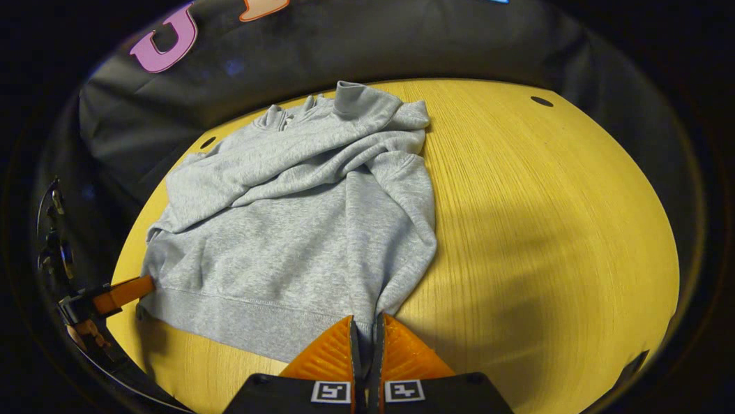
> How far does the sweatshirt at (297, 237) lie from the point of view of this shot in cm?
19.3 cm
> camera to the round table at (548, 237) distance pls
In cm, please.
15.8 cm
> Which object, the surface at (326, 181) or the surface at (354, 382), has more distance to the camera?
The surface at (326, 181)
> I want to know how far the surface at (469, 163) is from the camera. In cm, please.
23.8 cm
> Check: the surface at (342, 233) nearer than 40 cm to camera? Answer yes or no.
Yes
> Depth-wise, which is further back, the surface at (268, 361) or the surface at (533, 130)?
The surface at (533, 130)
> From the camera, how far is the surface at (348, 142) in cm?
23.2 cm
